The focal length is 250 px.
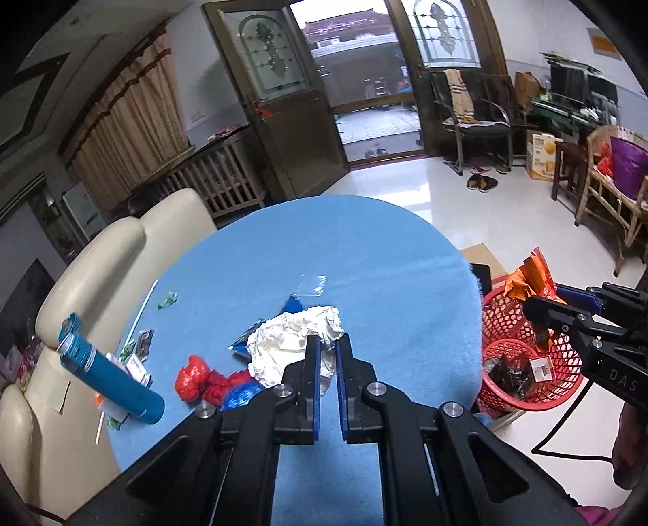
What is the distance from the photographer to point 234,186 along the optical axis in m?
2.059

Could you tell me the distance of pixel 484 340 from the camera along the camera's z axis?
40.8 cm

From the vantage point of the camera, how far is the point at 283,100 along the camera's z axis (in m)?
1.616

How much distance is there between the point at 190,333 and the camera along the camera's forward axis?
1.522 feet

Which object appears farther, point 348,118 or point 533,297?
point 348,118

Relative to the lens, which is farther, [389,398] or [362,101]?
[362,101]

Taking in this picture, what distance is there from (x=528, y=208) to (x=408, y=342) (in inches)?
69.48

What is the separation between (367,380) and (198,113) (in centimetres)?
311.2

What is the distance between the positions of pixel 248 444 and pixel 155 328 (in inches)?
24.67

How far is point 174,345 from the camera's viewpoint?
45.2cm

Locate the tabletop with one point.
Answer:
[384,283]

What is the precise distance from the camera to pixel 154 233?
2.437ft

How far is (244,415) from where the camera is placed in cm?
6.6

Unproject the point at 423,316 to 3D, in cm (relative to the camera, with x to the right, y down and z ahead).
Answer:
(14.4, 5.5, 33.6)

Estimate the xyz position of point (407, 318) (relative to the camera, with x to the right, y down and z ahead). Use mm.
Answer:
(121, 59, 342)

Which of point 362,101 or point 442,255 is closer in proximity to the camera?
point 442,255

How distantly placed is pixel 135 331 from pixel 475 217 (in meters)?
1.834

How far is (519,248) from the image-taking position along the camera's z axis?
1084 mm
